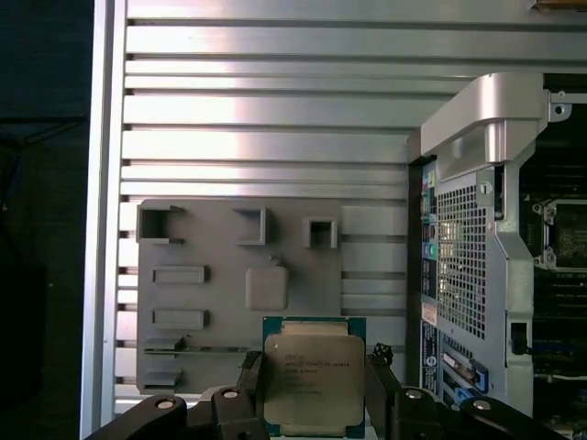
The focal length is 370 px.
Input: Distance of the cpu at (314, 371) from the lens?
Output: 0.154 metres
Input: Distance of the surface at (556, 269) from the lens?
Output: 0.371 metres
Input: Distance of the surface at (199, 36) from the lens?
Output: 0.405 metres
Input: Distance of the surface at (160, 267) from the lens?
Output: 0.378 metres
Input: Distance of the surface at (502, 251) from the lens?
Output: 0.230 metres
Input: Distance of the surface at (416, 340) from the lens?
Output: 0.373 metres
